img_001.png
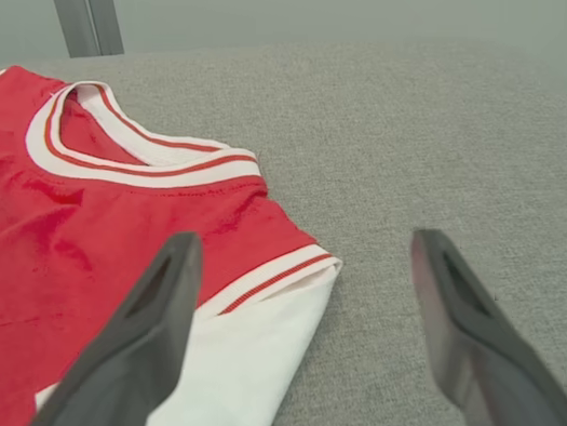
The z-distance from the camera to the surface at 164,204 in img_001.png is 9.3 in.
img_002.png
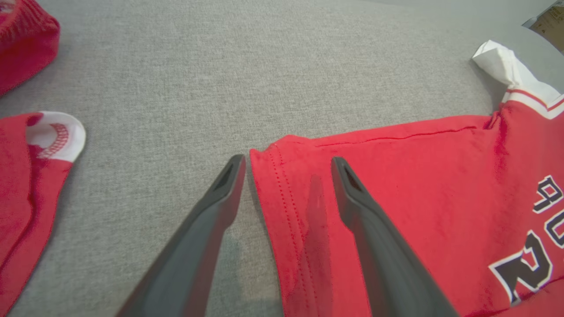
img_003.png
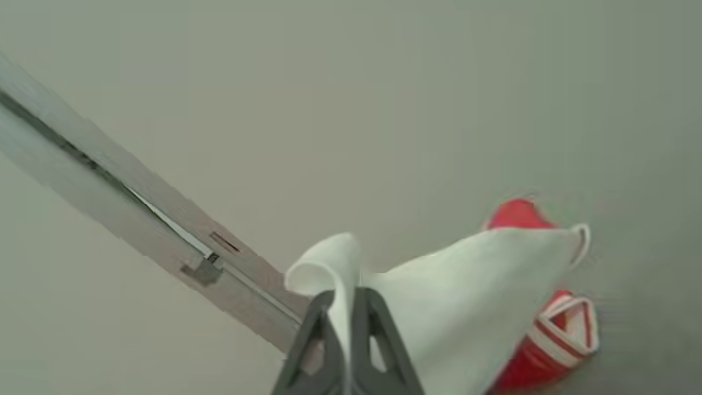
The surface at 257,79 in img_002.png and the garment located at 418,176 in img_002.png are 5.2 in apart.
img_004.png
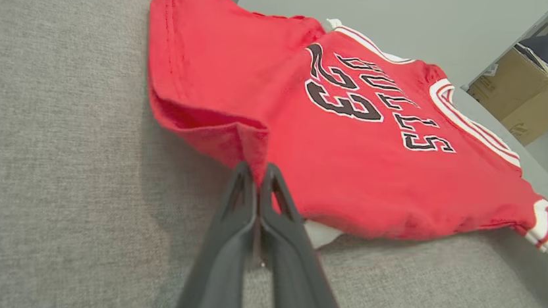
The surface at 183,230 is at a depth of 5.3 in.
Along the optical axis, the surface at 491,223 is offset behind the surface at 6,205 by 5.8 in.
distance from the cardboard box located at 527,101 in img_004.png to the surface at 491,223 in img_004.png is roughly 39.0 in
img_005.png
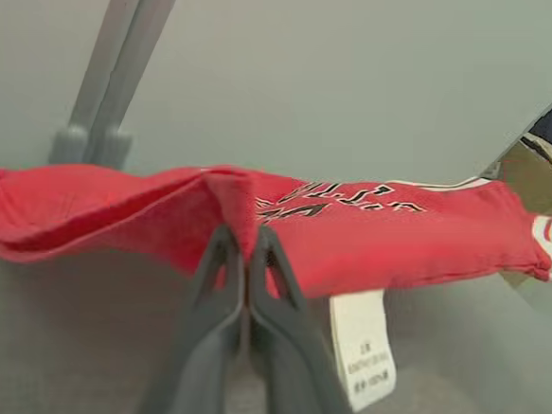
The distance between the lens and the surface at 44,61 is 17.6 in.
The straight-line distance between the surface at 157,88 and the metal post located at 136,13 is 3.9 in.
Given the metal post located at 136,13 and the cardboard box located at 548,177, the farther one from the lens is the cardboard box.
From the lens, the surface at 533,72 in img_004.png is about 39.4 in away.
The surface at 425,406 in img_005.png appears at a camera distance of 11.6 in.
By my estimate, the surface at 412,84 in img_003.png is 19.7 in from the camera.
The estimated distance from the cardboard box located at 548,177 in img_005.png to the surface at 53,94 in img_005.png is 40.0 in.
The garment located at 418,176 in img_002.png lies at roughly 5.9 in from the camera.
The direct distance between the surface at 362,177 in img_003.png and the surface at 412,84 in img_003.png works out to 3.7 in.
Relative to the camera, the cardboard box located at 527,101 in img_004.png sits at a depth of 39.8 in.
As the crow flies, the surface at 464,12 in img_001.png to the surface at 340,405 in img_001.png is 27.7 in.
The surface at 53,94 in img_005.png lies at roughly 18.8 in from the camera.
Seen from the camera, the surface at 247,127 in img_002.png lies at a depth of 5.4 in.
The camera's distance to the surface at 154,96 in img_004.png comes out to 6.4 in.
